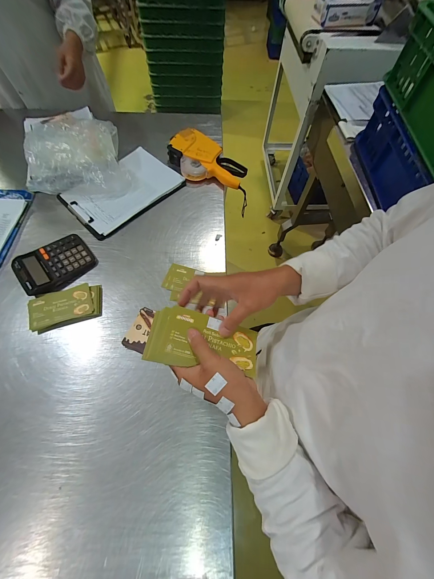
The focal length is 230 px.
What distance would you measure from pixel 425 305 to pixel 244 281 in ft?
0.65

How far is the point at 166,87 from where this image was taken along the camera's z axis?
6.634 feet

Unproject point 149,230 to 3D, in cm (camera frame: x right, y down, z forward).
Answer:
(-18.0, -16.0, 63.1)

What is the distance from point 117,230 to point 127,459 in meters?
0.52

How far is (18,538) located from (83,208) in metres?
0.69

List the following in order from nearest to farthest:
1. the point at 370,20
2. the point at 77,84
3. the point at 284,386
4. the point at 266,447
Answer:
1. the point at 266,447
2. the point at 284,386
3. the point at 77,84
4. the point at 370,20

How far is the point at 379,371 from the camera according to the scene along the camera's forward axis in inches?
7.77

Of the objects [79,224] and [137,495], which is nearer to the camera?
[137,495]

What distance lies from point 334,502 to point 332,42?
1374 millimetres

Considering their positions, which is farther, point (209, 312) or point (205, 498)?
point (205, 498)

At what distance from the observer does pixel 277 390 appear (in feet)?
1.14

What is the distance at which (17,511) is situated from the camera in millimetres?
390

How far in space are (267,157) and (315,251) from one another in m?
1.94

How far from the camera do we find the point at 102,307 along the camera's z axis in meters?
0.54

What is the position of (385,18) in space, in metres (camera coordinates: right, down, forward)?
(0.653, -1.053, 0.912)

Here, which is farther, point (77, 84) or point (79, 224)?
point (77, 84)

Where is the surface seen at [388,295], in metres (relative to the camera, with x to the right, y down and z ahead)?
(0.154, 0.005, 0.212)

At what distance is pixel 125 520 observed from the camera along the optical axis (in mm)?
391

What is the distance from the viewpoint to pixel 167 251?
0.61 m

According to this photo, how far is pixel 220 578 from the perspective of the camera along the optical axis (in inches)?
14.48

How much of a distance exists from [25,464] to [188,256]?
1.683 ft

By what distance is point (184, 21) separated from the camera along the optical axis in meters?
1.64

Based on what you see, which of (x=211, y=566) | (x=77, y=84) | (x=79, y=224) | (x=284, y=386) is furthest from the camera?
(x=77, y=84)
